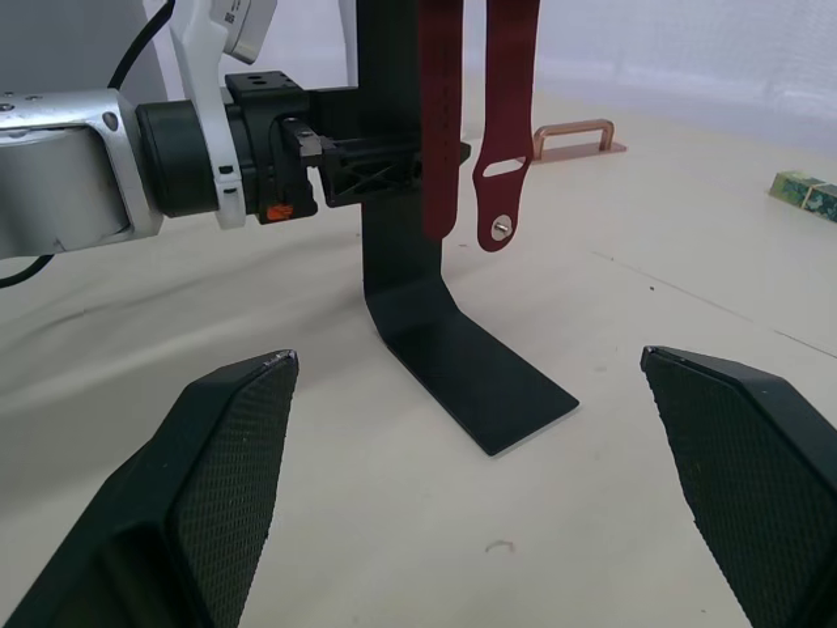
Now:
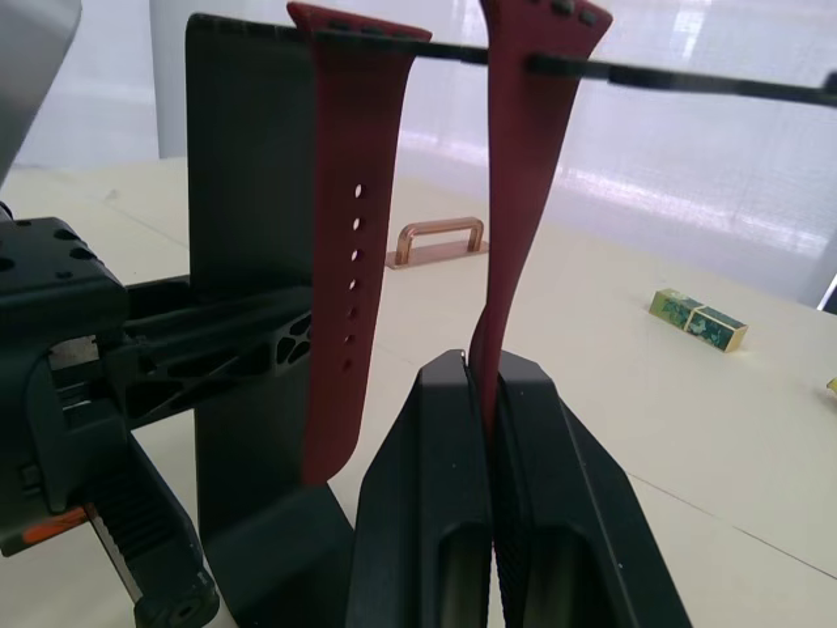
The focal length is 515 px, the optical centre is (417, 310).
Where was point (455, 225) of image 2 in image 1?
[585, 126]
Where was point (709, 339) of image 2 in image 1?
[825, 213]
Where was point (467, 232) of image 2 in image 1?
[598, 133]
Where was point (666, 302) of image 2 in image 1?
[785, 183]
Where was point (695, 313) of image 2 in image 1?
[812, 190]
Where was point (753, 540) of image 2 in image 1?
[778, 333]
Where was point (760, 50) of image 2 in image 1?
out of view
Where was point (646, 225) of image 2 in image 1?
[817, 126]
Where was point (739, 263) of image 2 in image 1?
out of view
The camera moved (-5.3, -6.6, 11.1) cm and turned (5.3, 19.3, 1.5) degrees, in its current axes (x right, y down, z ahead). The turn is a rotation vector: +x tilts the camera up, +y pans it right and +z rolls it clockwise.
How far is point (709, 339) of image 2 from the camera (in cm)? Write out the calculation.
In image 1: (825, 213)
Lens distortion: too large to triangulate
Depth ~ 40.8 cm
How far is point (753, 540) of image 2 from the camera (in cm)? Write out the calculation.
In image 1: (778, 333)
Lens distortion: small
With the camera's turn undone = (778, 333) rotated by (-5.3, -19.3, -1.5) degrees = (564, 368)
Disparity in x = 564 - 753 = -189 px
Pixels from centre = 564 - 417 = 147 px
Depth = (focal length * move right - pixels from centre * move ahead) / disparity = (515 * (-5.3) - 147 * 11.1) / (-189) = (-2729.5 - 1631.7) / (-189) = -4361.2 / (-189) = 23.1 cm
